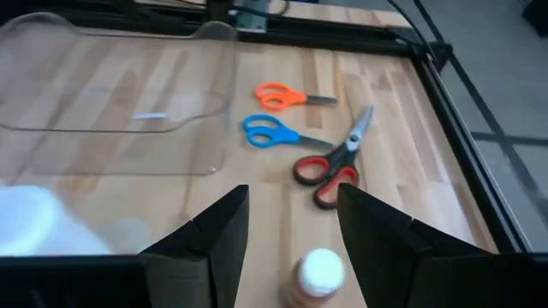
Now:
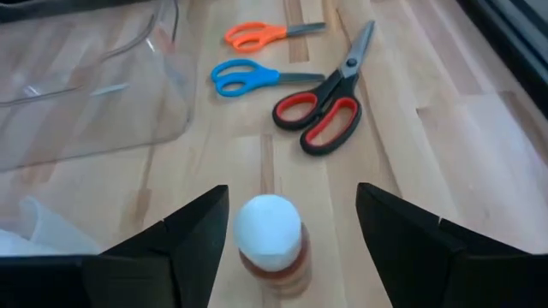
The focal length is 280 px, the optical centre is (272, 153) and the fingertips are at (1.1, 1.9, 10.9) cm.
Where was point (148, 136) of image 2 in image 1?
[187, 168]
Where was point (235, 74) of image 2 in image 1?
[263, 127]
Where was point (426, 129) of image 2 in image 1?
[403, 202]
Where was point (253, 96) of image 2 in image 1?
[276, 149]
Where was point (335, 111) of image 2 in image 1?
[340, 177]
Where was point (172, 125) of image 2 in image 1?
[212, 164]
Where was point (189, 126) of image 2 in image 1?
[223, 165]
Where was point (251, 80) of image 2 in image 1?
[276, 136]
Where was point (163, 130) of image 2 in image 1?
[201, 165]
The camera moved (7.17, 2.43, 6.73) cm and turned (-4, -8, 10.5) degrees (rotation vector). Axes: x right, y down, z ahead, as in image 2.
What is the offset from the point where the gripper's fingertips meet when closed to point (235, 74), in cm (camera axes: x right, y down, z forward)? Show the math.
Same point in image 1: (263, 127)
Lens distortion: small
Without the rotation = (263, 127) rotated by (4, 8, -10.5) degrees = (296, 106)
Disparity in x = 296 - 235 = 61 px
Pixels from centre = 296 - 272 = 24 px
Depth = (focal length * move right - pixels from centre * move ahead) / disparity = (280 * 7.17 - 24 * 6.73) / 61 = (2007.6 - 161.52) / 61 = 1846.08 / 61 = 30.3 cm
Right of the camera = (x - centre x) * depth / focal length = (235 - 272) * 30.3 / 280 = -4.0 cm
Down from the camera = (y - centre y) * depth / focal length = (74 - 153) * 30.3 / 280 = -8.5 cm
From the fingertips = (right, down, depth) - fingertips = (-4.0, -8.5, 30.3) - (1.1, 1.9, 10.9) = (-5.1, -10.4, 19.4) cm
Between the fingers? no
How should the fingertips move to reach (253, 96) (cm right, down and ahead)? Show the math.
Same point in image 1: (276, 149)
Lens distortion: small
Without the rotation = (276, 149) rotated by (4, 8, -10.5) degrees = (313, 125)
Disparity in x = 313 - 253 = 60 px
Pixels from centre = 313 - 272 = 41 px
Depth = (focal length * move right - pixels from centre * move ahead) / disparity = (280 * 7.17 - 41 * 6.73) / 60 = (2007.6 - 275.93) / 60 = 1731.67 / 60 = 28.9 cm
Right of the camera = (x - centre x) * depth / focal length = (253 - 272) * 28.9 / 280 = -2.0 cm
Down from the camera = (y - centre y) * depth / focal length = (96 - 153) * 28.9 / 280 = -5.9 cm
From the fingertips = (right, down, depth) - fingertips = (-2.0, -5.9, 28.9) - (1.1, 1.9, 10.9) = (-3.1, -7.8, 18.0) cm
Between the fingers? no
